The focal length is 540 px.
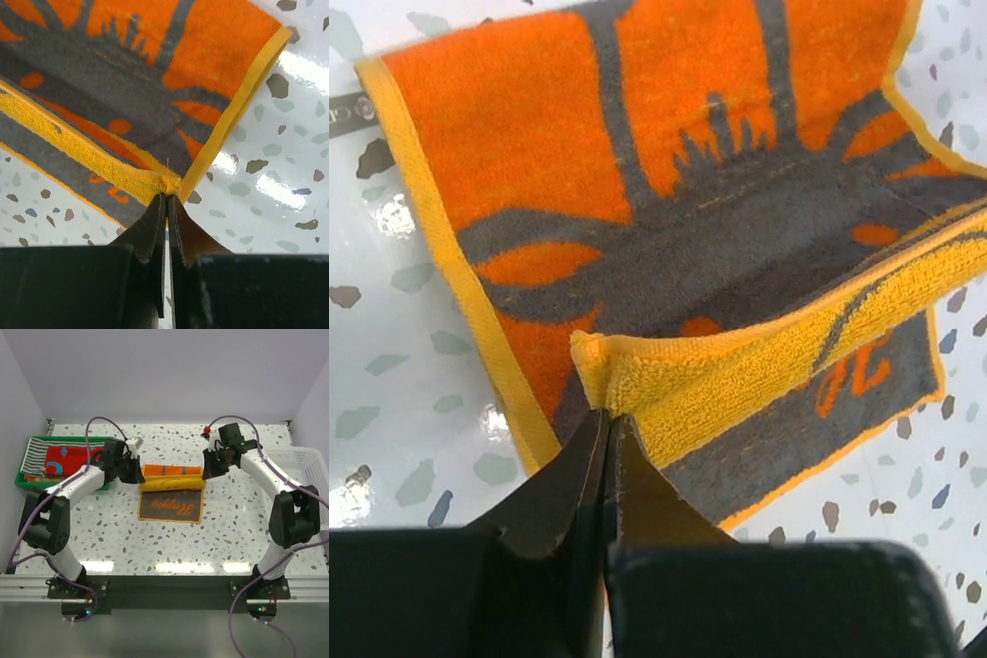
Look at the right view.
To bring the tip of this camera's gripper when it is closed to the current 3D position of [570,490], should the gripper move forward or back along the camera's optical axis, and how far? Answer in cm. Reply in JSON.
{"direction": "back", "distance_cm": 5.9}

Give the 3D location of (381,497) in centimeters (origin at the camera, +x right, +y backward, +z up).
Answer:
(-10.9, -20.5, -6.6)

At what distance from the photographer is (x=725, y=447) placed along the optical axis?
10.59 inches

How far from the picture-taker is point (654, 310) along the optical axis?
22.5 cm

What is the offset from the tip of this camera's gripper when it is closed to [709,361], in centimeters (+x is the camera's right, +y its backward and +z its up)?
(2.7, 0.0, 1.7)

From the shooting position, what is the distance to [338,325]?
192 mm

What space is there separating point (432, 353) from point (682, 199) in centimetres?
12.5

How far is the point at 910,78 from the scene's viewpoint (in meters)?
0.30

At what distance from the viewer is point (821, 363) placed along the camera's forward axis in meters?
0.17

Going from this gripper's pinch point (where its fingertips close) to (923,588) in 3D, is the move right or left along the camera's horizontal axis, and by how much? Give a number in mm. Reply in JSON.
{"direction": "right", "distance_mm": 29}

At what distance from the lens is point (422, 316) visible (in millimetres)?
204

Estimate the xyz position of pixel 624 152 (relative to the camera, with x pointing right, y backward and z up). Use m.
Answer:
(-0.014, -0.226, 0.074)

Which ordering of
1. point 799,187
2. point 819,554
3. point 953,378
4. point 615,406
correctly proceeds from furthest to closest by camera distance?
point 953,378 > point 799,187 > point 615,406 > point 819,554

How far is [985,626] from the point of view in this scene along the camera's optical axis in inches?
15.38

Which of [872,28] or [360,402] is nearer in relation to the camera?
[360,402]

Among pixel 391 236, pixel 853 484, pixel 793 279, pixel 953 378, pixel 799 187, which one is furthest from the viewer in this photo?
pixel 953 378

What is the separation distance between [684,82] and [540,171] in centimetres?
7.6

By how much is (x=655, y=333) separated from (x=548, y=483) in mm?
132

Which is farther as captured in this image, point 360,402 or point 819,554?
point 360,402

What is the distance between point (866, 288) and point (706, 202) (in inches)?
3.88

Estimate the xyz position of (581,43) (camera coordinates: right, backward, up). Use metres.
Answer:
(-0.030, -0.208, 0.112)

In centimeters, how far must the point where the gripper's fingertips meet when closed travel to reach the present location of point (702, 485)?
13.4

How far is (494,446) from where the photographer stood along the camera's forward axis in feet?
0.73

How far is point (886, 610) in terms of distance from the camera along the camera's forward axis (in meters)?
0.03

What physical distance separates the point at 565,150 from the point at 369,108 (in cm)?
7.2

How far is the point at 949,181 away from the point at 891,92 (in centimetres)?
5.9

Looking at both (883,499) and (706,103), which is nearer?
(706,103)
